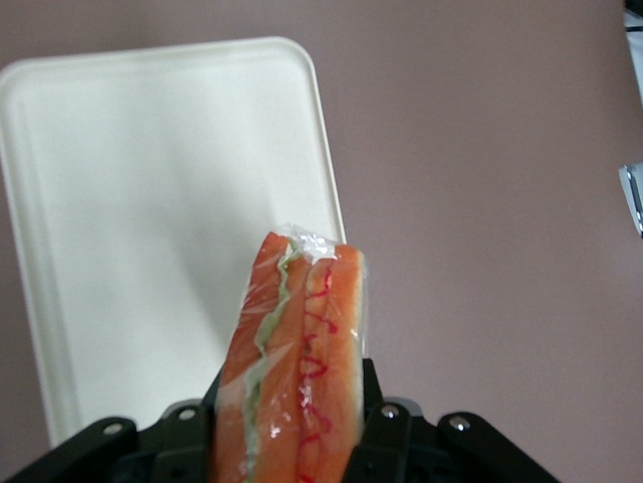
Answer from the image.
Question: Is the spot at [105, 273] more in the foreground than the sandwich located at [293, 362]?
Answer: no

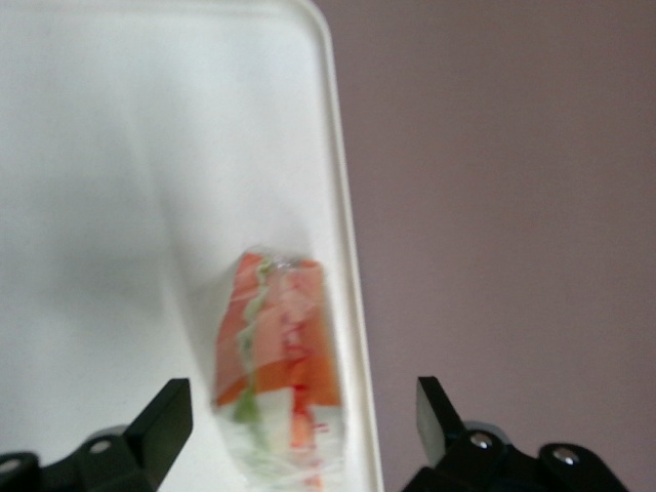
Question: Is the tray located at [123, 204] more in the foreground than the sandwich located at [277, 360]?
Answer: no

